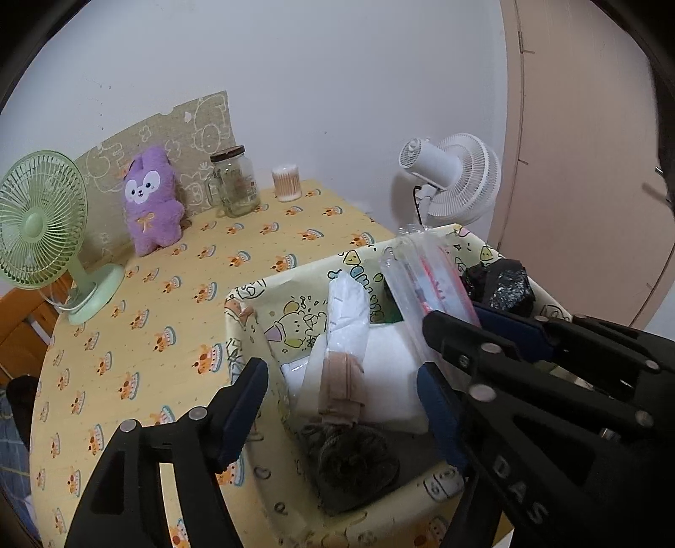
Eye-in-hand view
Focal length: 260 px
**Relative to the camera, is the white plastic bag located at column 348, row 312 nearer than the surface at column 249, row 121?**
yes

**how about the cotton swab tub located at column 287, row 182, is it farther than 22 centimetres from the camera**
yes

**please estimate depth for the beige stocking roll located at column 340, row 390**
12.3 centimetres from the camera.

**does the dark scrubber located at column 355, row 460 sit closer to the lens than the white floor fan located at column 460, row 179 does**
yes

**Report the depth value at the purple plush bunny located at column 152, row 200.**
About 39.0 centimetres.

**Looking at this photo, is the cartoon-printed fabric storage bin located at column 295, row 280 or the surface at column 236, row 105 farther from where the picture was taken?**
The surface at column 236, row 105 is the more distant one.

